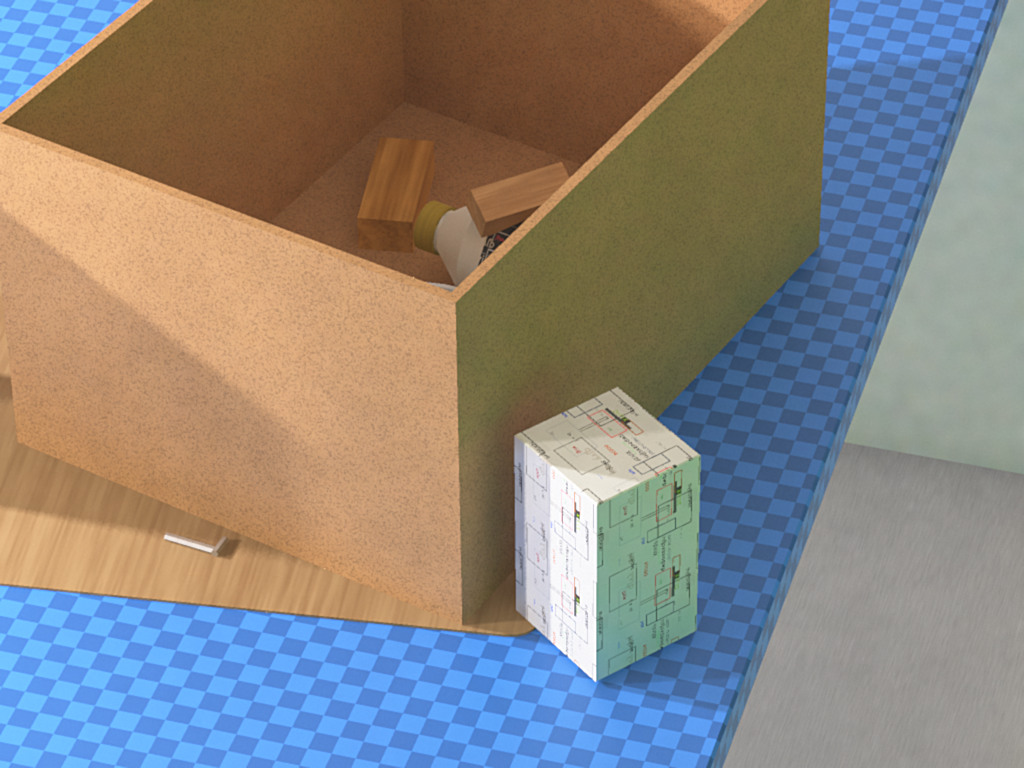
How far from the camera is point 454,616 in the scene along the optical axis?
7.633 ft

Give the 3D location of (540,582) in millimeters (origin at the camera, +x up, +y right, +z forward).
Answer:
(-106, 15, 2299)

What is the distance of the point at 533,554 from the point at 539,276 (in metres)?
0.150

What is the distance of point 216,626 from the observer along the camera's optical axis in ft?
7.647

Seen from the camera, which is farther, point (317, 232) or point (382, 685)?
point (317, 232)

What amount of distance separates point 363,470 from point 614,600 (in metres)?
0.154

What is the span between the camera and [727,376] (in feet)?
8.190

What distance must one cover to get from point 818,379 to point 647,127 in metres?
0.243

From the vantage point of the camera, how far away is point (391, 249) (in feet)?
8.480

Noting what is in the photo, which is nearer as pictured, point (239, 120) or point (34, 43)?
point (239, 120)

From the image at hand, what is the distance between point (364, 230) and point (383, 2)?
15.6cm

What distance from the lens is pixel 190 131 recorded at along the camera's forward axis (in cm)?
249.2

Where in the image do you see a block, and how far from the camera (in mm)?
(395, 194), 2592 mm

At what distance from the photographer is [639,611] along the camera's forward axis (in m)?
2.282

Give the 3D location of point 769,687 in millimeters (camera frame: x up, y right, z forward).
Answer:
(-236, 200, 3353)

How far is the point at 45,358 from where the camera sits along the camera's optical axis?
2.397 m

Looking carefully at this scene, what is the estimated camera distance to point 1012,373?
11.455 feet
